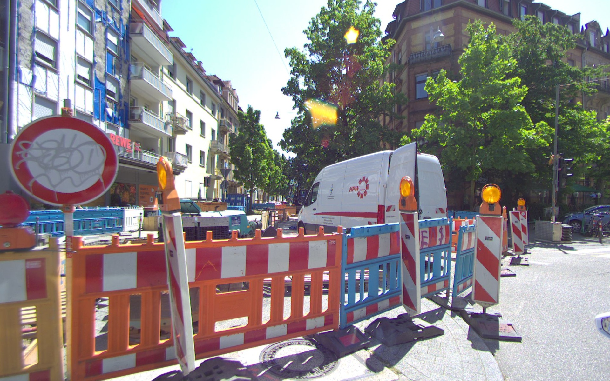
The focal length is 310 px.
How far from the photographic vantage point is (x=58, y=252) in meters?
8.90

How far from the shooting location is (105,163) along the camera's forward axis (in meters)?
2.17

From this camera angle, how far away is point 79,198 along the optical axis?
82.6 inches

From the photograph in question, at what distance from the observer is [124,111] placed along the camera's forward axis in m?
20.4

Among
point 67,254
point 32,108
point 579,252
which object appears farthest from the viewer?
point 32,108

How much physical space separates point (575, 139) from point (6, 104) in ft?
93.2

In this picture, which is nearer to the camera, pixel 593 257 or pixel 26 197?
pixel 593 257

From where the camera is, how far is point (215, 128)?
41568mm

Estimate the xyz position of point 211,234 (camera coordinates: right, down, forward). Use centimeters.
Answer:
(-157, 66, 513)

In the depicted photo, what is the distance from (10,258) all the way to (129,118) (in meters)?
14.3

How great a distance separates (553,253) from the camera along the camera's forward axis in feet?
30.3

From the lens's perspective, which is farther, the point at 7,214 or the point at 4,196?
the point at 4,196

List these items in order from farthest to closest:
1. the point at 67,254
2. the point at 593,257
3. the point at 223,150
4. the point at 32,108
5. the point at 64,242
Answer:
the point at 223,150 → the point at 32,108 → the point at 64,242 → the point at 593,257 → the point at 67,254

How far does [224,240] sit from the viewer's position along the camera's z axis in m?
5.18

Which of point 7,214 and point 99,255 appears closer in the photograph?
point 7,214

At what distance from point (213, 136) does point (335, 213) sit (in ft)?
118

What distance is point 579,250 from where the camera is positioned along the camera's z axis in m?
9.64

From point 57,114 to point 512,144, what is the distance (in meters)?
23.0

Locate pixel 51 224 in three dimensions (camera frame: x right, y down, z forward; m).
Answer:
(-9.01, 1.08, 11.04)

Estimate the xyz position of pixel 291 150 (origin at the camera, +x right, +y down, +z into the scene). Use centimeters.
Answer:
(-149, -367, 2854)

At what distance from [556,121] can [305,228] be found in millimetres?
18591

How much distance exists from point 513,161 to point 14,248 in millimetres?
18835

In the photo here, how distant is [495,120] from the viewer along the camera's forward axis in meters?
14.7
